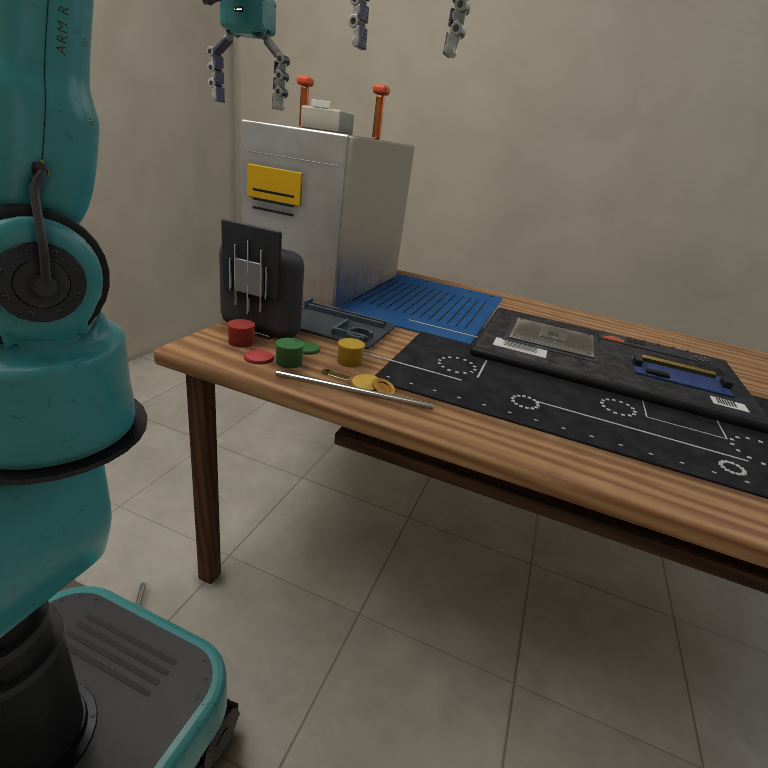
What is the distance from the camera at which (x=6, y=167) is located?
1.131ft

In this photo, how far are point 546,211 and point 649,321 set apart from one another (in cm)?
75.4

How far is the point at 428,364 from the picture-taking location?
1.159 meters

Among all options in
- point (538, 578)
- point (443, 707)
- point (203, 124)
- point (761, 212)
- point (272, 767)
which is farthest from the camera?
point (203, 124)

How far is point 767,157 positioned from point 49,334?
8.571 ft

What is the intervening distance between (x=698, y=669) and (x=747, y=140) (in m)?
2.032

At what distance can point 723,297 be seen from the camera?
2.213 meters

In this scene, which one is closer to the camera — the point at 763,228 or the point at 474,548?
the point at 474,548

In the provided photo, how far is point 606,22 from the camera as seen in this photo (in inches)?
78.54

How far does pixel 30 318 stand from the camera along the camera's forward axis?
375 mm

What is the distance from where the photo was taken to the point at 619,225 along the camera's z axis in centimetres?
225.6

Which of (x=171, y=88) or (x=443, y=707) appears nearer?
(x=443, y=707)

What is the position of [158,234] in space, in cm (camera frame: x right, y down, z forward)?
(-118.5, -78.6, 248.4)

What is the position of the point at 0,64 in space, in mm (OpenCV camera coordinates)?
(-265, -221, 327)

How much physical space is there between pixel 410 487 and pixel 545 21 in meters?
2.097

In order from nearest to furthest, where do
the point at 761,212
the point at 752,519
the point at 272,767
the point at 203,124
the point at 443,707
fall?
the point at 752,519, the point at 272,767, the point at 443,707, the point at 761,212, the point at 203,124

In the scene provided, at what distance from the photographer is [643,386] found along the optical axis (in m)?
1.139

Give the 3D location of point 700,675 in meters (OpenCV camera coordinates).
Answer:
(0.895, 0.824, 1.336)

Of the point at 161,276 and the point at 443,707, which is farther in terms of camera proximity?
the point at 161,276

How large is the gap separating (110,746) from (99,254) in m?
0.862

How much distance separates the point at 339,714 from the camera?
1121 mm

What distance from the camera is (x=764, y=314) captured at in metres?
2.180

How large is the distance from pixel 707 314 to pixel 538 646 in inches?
70.76
